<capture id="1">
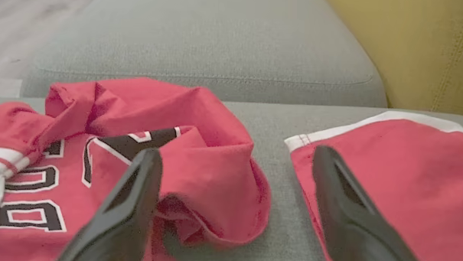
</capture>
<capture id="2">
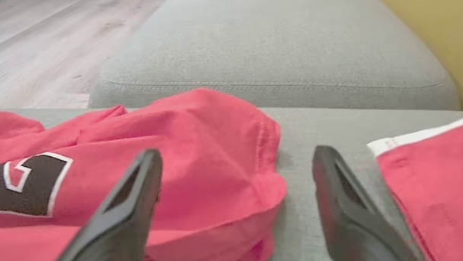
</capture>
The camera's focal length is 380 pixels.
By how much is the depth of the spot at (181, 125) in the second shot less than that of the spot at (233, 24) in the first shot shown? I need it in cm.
39.2 cm
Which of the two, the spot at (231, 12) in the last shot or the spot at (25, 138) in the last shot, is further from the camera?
the spot at (231, 12) in the last shot
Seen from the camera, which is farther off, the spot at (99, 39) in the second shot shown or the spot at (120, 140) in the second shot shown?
the spot at (99, 39) in the second shot shown
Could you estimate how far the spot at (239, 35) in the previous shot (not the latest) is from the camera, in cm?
60.5 cm
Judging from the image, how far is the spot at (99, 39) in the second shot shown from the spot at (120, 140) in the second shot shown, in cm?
169.8 cm
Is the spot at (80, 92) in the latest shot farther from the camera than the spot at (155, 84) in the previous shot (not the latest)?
yep
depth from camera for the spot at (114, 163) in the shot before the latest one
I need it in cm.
22.5 cm
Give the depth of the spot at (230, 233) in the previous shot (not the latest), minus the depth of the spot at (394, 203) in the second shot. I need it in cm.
-5.3 cm
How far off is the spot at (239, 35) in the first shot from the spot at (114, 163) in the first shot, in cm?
42.6 cm
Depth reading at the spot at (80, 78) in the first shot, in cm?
53.7 cm
